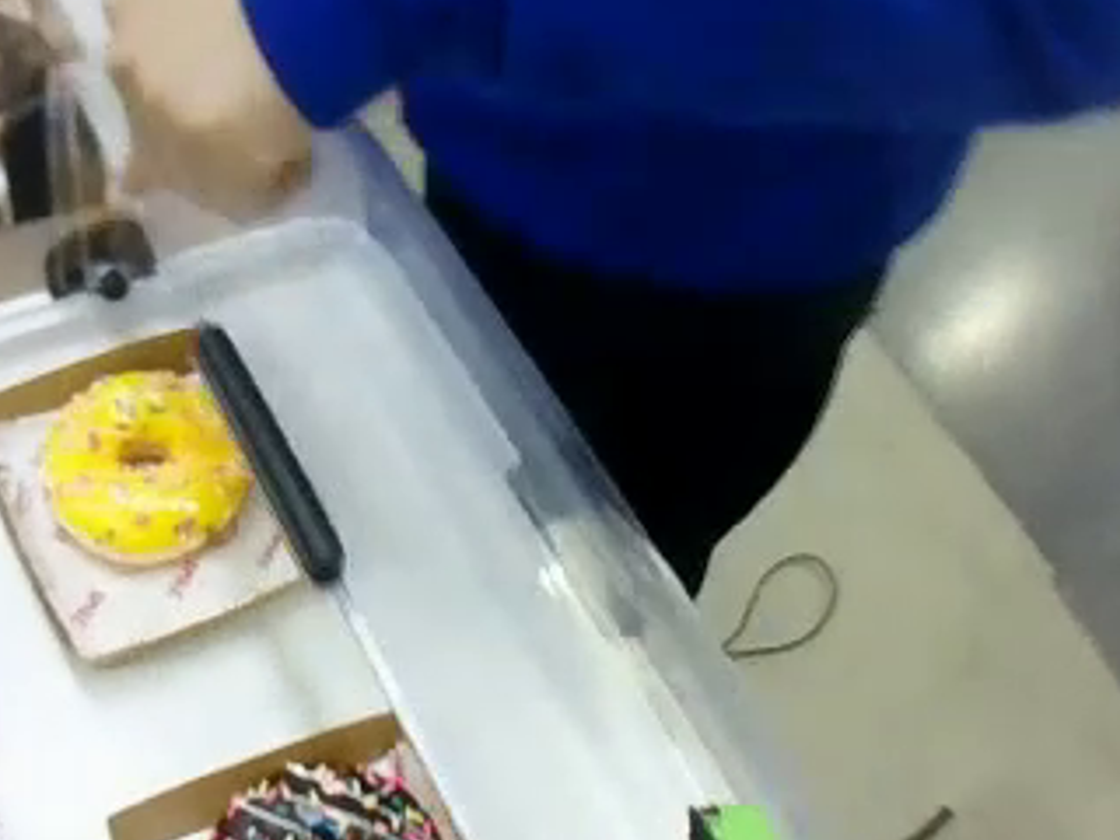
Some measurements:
Operator: Camera distance of the yellow-iced donut, in meters?
Robot: 0.544m.
Operator: teleop here, will the yellow-iced donut fit between the pads at 0.2m open?
Robot: Yep.
